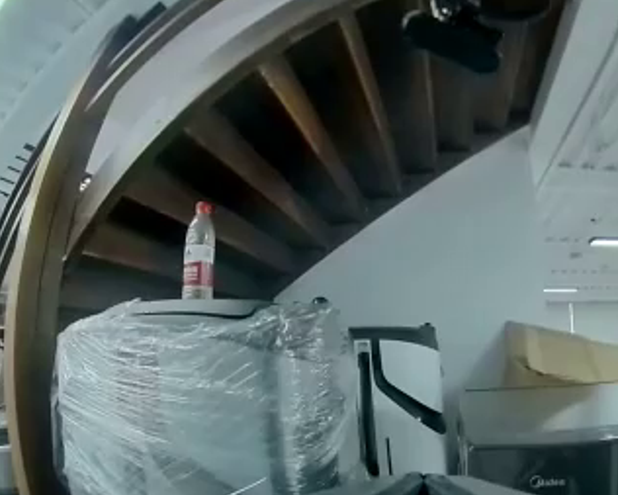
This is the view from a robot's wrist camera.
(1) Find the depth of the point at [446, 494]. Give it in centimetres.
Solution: About 6.5 centimetres.
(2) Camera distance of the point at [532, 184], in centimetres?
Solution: About 158.7 centimetres.
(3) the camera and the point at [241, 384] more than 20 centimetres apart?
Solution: Yes.
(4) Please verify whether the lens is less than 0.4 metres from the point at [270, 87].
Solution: No.
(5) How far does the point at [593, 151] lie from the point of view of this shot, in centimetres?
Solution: About 177.0 centimetres.
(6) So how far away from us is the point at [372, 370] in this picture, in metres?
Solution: About 1.117 metres.
